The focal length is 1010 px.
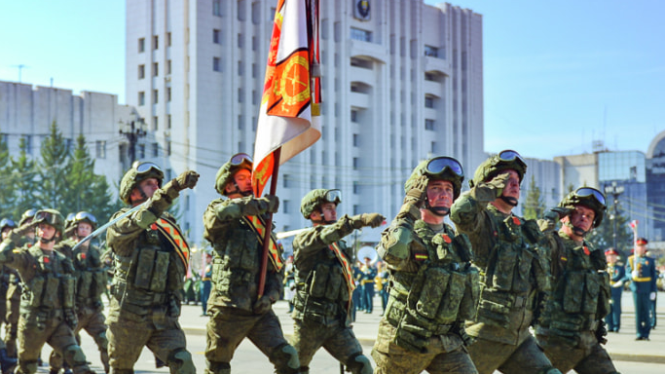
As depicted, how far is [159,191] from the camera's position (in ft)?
24.2

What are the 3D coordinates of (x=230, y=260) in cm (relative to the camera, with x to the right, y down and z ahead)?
(-81, 58, 799)

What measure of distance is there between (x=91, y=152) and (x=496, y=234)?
7113cm

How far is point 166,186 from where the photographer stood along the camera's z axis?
731 cm

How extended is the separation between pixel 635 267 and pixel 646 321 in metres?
1.78

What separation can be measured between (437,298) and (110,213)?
199 ft

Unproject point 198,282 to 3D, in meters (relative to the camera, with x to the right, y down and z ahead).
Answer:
(-4.75, 3.39, 35.45)

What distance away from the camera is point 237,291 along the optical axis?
26.1 ft

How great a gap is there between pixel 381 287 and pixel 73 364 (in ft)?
82.2

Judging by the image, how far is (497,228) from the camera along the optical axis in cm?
662

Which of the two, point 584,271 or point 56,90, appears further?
point 56,90

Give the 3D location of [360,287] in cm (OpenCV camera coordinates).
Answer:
(89, 320, 3225)

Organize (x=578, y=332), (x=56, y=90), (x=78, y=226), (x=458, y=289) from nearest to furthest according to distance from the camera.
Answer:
(x=458, y=289) → (x=578, y=332) → (x=78, y=226) → (x=56, y=90)

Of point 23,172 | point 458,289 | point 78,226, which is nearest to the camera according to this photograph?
point 458,289

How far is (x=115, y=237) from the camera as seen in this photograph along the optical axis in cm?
765

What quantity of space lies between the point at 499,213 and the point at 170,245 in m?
2.67

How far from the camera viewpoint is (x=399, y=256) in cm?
583

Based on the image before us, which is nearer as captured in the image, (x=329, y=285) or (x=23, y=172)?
(x=329, y=285)

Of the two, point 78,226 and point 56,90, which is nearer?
point 78,226

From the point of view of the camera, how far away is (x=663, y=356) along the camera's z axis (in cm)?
1589

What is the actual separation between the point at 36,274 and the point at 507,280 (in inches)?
221

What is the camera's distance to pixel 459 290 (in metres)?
5.93

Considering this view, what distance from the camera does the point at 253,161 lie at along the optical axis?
825 cm
